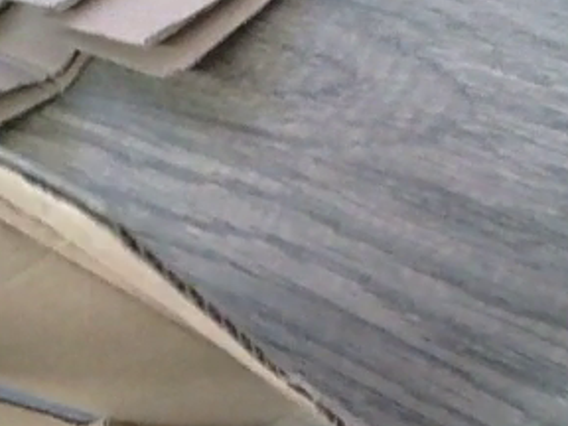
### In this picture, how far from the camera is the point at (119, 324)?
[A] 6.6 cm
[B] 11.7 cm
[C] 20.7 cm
B

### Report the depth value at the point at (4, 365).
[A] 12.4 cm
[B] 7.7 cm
A

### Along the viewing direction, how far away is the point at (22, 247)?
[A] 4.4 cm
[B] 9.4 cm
B

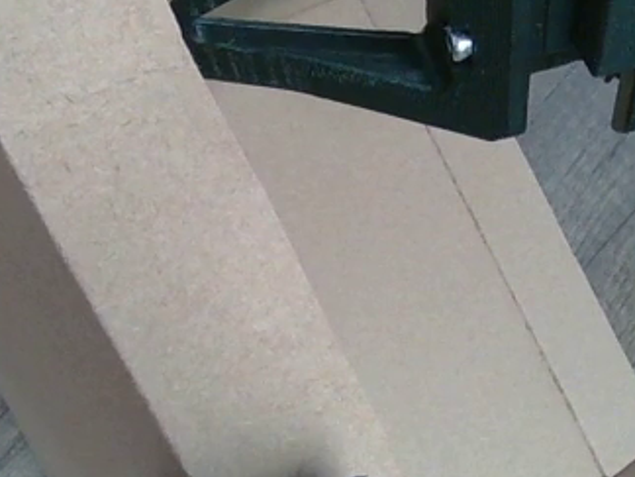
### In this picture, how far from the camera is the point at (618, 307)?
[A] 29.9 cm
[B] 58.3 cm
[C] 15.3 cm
A

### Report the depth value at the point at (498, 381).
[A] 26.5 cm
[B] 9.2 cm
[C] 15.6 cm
A

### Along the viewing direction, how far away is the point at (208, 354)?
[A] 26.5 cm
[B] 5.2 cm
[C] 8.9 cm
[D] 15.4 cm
C

